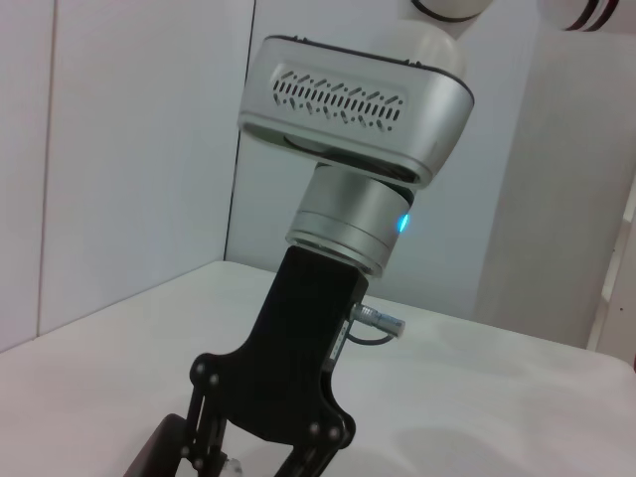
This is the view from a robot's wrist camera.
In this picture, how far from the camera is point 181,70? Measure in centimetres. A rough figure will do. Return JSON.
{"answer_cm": 70}
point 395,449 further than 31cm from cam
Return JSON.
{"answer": true}
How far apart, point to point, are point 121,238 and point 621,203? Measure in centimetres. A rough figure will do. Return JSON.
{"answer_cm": 142}
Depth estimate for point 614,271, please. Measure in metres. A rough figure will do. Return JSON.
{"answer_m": 1.69}
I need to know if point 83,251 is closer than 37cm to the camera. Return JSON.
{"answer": false}
